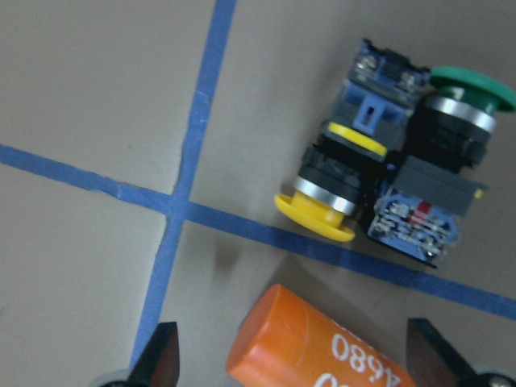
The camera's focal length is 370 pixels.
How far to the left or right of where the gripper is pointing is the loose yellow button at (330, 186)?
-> right 0.017 metres
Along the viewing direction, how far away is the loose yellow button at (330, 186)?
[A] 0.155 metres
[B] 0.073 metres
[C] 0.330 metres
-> A
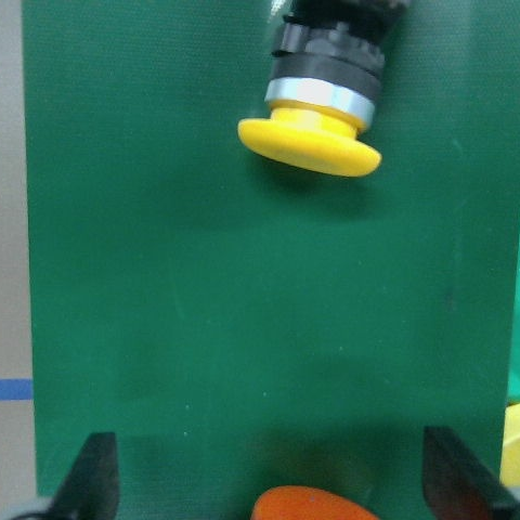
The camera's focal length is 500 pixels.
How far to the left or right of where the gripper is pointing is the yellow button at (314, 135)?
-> right 0.010 metres
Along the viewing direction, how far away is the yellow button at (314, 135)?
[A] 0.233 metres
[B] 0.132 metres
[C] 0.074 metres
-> B
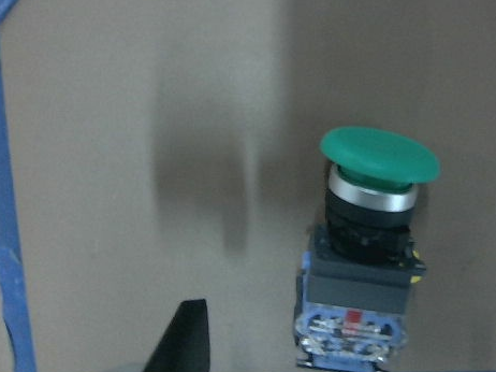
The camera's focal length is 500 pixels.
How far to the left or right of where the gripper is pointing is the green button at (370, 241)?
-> right 0.005 metres
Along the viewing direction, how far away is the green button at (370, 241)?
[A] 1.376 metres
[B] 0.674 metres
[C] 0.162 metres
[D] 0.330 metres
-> C
